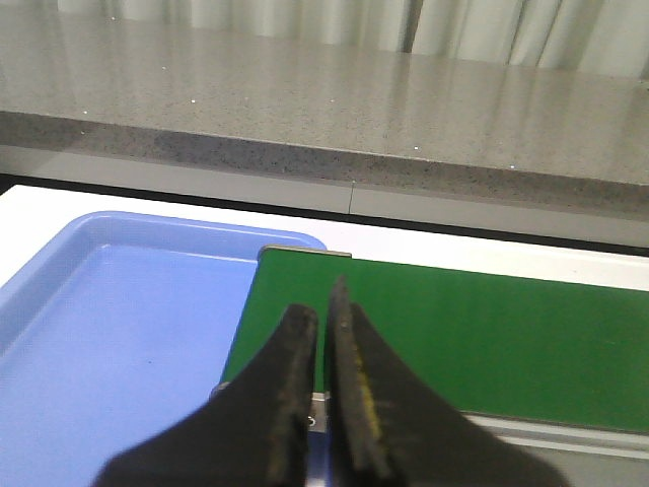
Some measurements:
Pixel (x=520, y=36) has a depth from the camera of 1057 millimetres.
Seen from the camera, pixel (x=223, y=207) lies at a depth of 619 millimetres.
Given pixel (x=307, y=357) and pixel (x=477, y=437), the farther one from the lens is pixel (x=307, y=357).
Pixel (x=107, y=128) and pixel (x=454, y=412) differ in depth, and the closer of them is pixel (x=454, y=412).
